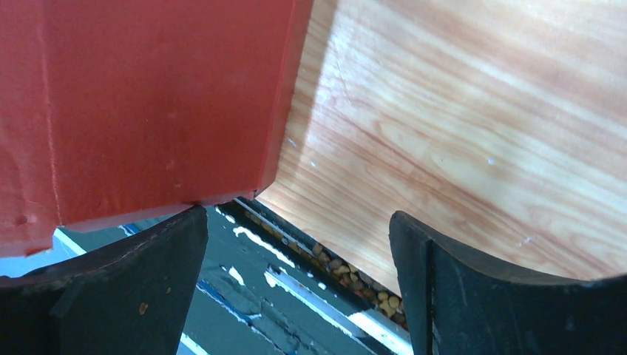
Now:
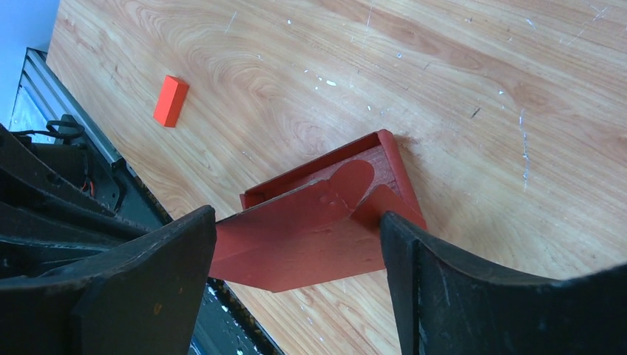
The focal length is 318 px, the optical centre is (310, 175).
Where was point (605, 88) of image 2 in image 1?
out of view
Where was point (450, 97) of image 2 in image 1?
out of view
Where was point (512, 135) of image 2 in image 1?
out of view
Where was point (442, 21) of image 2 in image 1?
out of view
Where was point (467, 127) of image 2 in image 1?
out of view
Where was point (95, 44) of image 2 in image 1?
out of view
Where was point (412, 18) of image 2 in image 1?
out of view
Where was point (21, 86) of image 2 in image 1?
out of view
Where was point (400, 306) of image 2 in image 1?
on the gripper
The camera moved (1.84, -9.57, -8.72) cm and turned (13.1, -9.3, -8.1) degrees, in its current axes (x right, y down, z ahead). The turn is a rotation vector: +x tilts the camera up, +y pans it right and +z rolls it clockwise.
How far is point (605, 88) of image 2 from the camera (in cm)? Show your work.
Match in image 1: out of view, so can't triangulate
Estimated depth ~ 16.2 cm
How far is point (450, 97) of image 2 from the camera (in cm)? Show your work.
Match in image 1: out of view, so can't triangulate
Estimated depth ~ 20.1 cm
